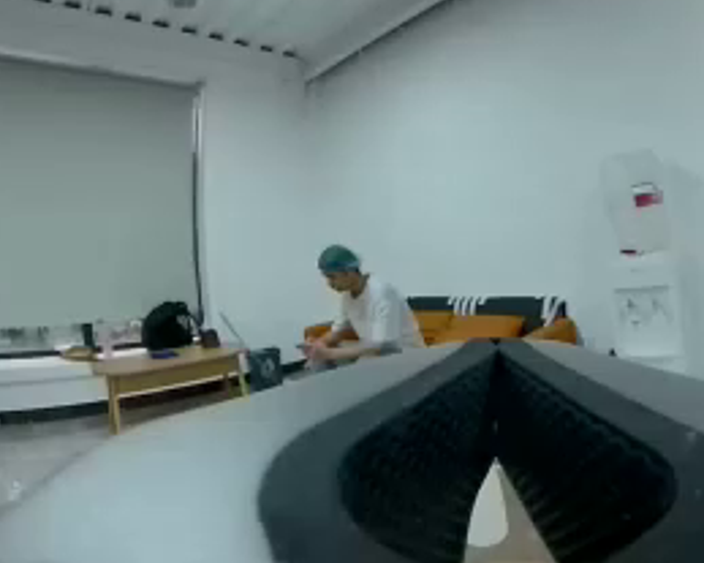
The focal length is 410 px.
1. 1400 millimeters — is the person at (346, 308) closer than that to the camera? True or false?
false
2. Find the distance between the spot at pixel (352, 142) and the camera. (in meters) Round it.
about 3.29 meters
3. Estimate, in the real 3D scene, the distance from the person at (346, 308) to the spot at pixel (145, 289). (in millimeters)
about 1803 millimeters
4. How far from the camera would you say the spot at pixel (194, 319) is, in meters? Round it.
about 3.43 meters
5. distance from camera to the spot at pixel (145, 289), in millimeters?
about 3322 millimeters
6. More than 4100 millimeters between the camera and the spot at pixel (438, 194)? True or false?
false
